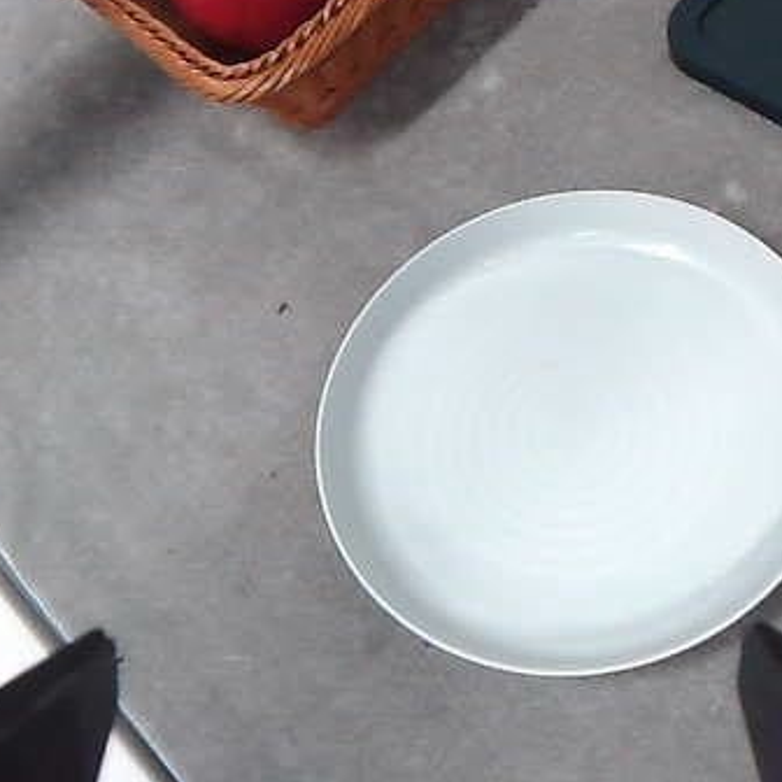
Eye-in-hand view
If you stood behind the camera looking the way it points, which hand would be on the side of the white plate at (x=583, y=422): left or right?

Right

On which side should I place a label so it sits over the white plate at (x=583, y=422), right or left?

Right

